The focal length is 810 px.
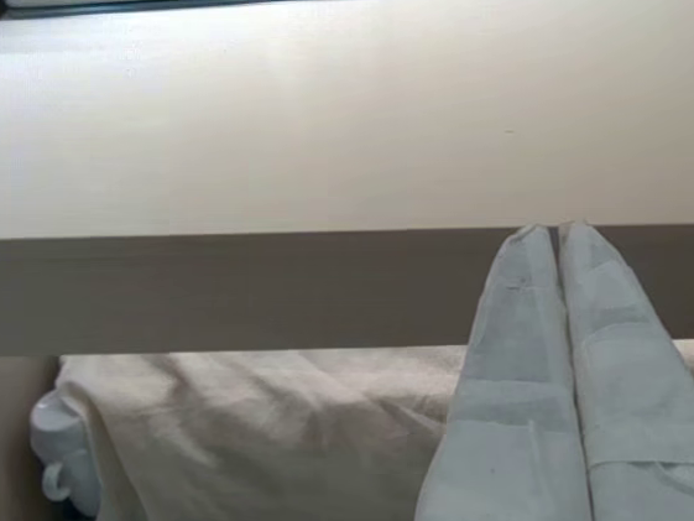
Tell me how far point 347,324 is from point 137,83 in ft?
0.768

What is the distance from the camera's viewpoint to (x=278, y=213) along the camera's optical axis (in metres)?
0.461

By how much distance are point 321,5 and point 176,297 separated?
0.955 feet

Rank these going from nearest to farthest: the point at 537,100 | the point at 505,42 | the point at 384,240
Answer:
the point at 384,240 < the point at 537,100 < the point at 505,42

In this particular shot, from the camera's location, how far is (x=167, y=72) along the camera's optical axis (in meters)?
0.597

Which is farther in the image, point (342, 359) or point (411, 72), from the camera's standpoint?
point (342, 359)

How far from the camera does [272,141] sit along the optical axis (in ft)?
1.695

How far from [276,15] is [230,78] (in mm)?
98

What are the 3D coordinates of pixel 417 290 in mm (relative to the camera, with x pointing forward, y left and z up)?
(467, -41, -17)

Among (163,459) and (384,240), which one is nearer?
(384,240)

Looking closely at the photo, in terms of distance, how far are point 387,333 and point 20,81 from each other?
12.63 inches

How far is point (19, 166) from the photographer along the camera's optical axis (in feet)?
1.731

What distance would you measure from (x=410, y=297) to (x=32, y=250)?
0.208 m

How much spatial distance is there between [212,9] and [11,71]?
15.2 cm

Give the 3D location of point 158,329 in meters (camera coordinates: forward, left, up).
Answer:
(0.512, 0.111, -0.042)

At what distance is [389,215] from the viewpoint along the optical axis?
0.448 metres

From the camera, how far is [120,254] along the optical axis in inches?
18.54

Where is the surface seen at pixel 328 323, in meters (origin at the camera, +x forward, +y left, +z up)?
(0.494, 0.010, -0.038)

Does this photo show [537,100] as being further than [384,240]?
Yes

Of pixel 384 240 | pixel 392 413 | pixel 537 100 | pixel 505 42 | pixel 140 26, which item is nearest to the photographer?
pixel 384 240

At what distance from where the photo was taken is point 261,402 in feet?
2.572

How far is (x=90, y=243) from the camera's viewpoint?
1.536 ft

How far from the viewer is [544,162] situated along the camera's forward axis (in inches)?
18.48
